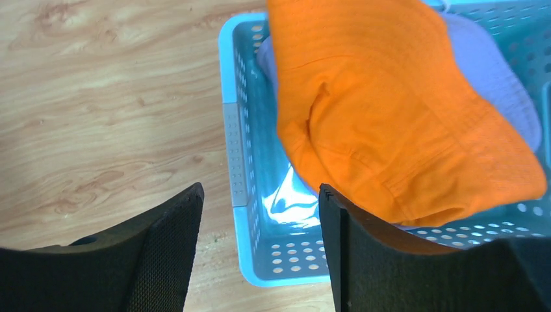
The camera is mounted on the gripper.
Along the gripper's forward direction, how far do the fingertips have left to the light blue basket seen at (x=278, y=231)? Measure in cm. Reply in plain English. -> The light blue basket is 4.9 cm ahead.
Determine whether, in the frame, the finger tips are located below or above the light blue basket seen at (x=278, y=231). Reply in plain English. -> The finger tips appear above the light blue basket seen at (x=278, y=231) in the frame.
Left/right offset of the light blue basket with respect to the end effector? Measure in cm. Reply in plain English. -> I'd say 1.2 cm right.
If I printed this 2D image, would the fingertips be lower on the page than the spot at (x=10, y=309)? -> No.
